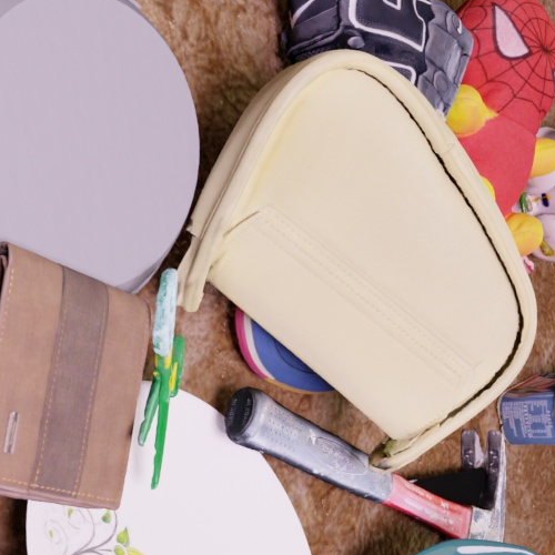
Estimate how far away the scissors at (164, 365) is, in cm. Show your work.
Edges: (177, 283), (151, 485)
True span across the line of sight ≈ 11.3 cm
Span in pixels = sqrt((177 - 151)^2 + (485 - 283)^2) = 204 px
Focal length ≈ 1020 px
Distance = focal length * true span / span in pixels = 1020 * 11.3 / 204 = 56.5 cm
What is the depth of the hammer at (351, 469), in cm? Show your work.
Edges: (227, 436), (505, 483)
True span across the line of sight ≈ 20.4 cm
Span in pixels = sqrt((505 - 227)^2 + (483 - 436)^2) = 282 px
Distance = focal length * true span / span in pixels = 1020 * 20.4 / 282 = 73.8 cm
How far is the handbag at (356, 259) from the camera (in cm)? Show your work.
Edges: (228, 139), (519, 374)
True span across the line of sight ≈ 22.6 cm
Span in pixels = sqrt((519 - 228)^2 + (374 - 139)^2) = 374 px
Distance = focal length * true span / span in pixels = 1020 * 22.6 / 374 = 61.6 cm
